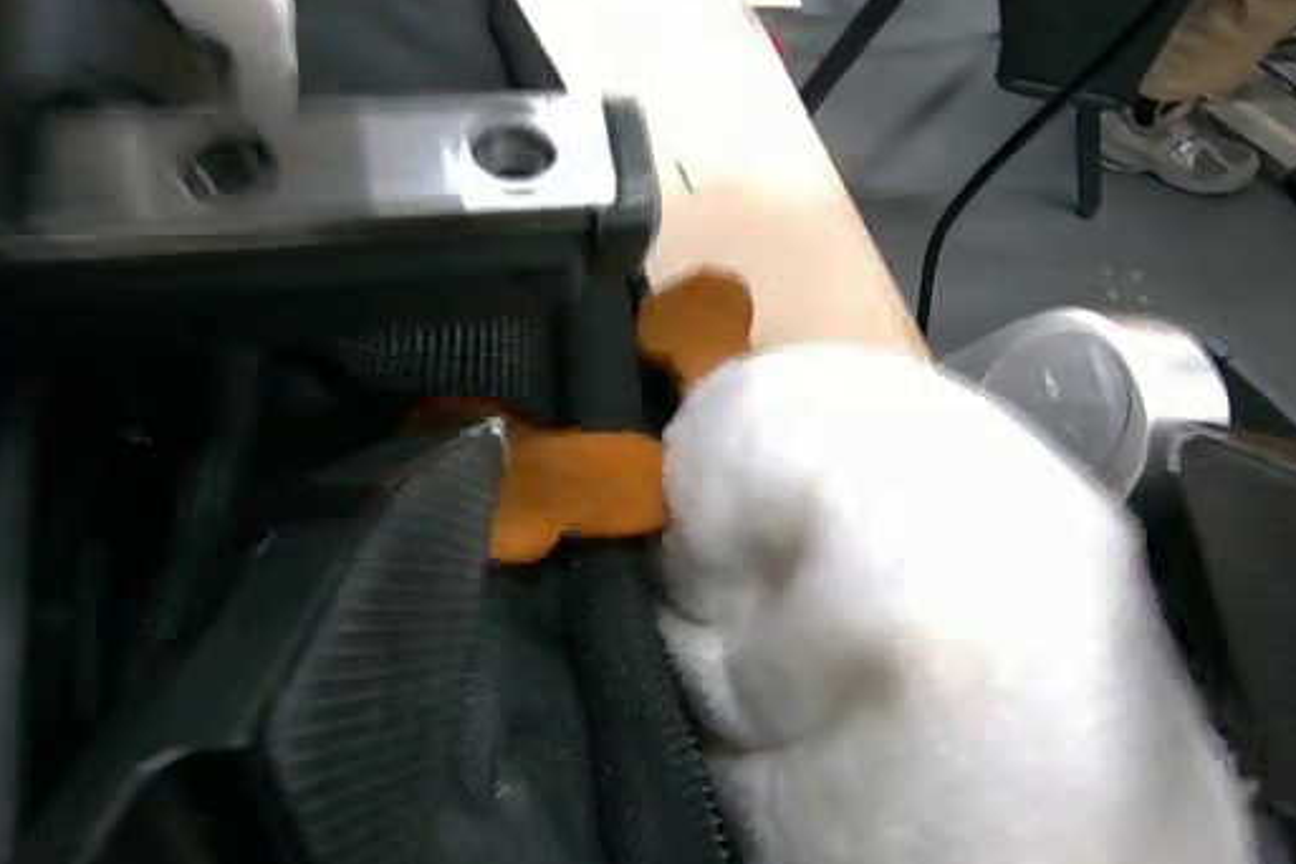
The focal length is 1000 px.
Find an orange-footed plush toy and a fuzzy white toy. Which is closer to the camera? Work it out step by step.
Orange-footed plush toy: pixel (577, 483), depth ≈ 11.0 cm
Fuzzy white toy: pixel (971, 766), depth ≈ 8.9 cm
Comparison: 8.9 < 11.0
Answer: fuzzy white toy
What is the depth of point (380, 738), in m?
0.07
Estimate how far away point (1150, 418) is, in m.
0.29
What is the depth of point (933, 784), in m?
0.09
